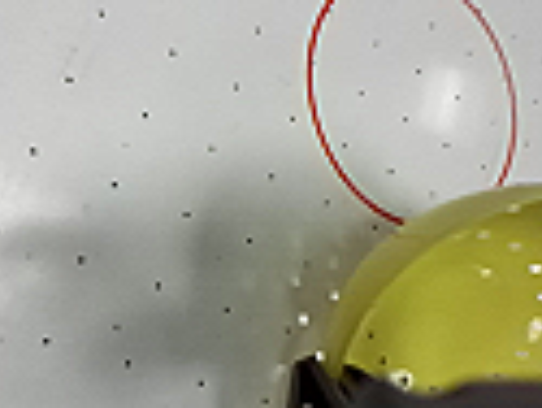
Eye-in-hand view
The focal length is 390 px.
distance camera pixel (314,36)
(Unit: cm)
17 cm

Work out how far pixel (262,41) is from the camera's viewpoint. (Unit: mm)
156 mm

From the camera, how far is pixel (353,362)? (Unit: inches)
6 in

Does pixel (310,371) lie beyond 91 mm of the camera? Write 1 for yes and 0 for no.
1

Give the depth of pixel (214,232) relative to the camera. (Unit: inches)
6 in

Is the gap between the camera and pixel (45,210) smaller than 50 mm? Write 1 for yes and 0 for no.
0

